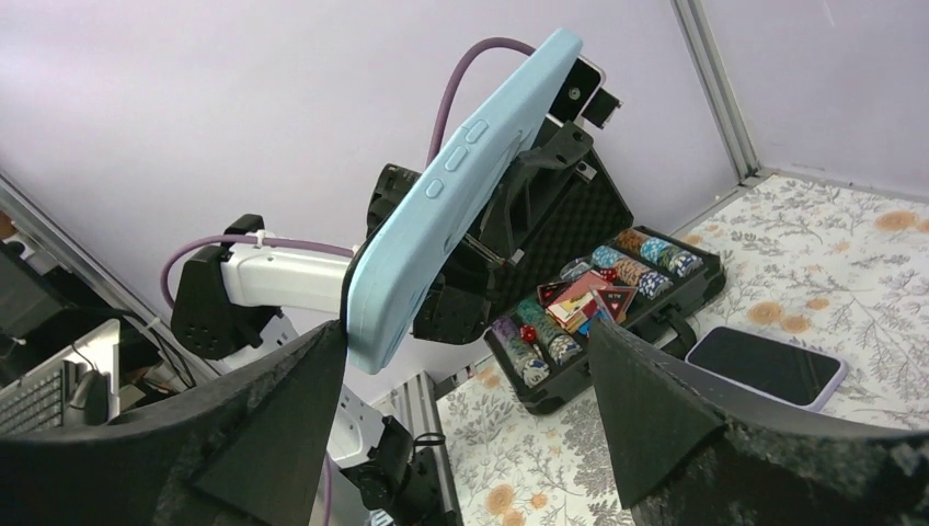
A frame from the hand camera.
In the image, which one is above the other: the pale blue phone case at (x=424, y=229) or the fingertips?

the pale blue phone case at (x=424, y=229)

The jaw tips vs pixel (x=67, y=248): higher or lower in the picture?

lower

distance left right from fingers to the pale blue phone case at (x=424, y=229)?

1.2 cm to the left

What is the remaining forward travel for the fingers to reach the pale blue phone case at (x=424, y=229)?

1.2 cm

